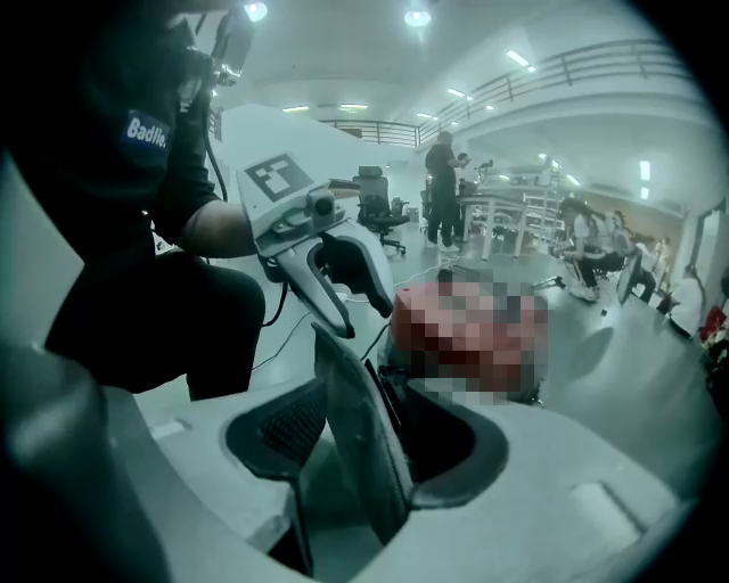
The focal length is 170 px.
Q: what depth is the spot at pixel column 341, row 334 at
Use centimetres.
A: 14.4
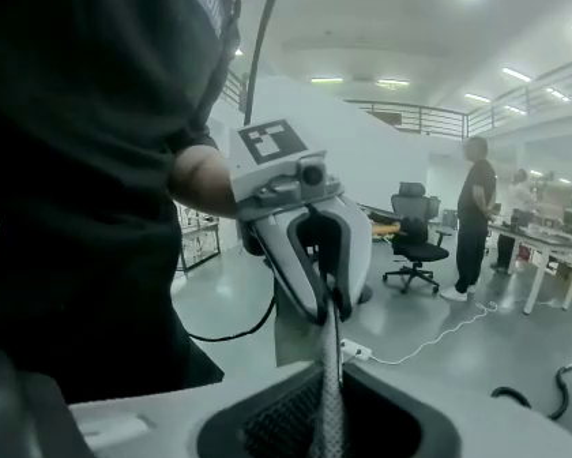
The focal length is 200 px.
Q: what depth is the spot at pixel column 341, row 281 at
Use centimetres.
A: 13.6
